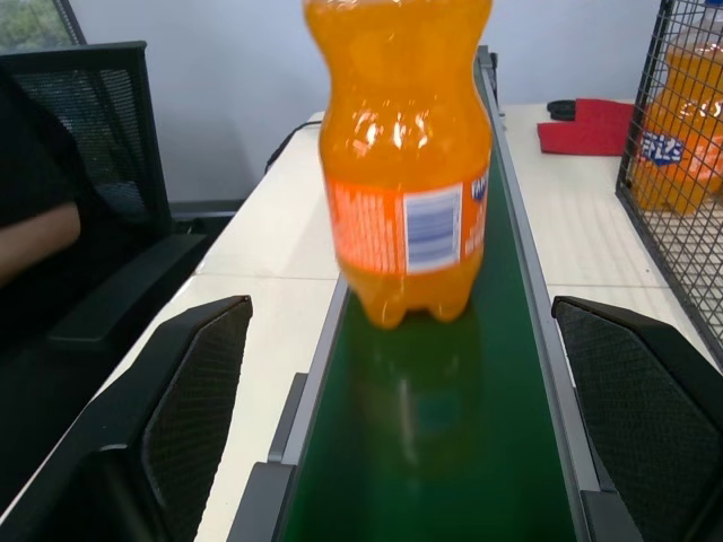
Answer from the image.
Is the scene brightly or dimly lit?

Brightly lit

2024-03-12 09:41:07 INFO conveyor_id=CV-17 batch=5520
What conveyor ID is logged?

CV-17

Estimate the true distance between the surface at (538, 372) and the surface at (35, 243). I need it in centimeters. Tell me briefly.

Somewhere around 65.1 cm.

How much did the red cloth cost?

Can't tell from the photo

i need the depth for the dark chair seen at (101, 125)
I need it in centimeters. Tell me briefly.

Maybe 72.2 cm.

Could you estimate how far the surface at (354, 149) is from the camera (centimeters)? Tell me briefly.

Approximately 13.5 cm.

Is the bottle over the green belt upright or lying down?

The bottle is upright.

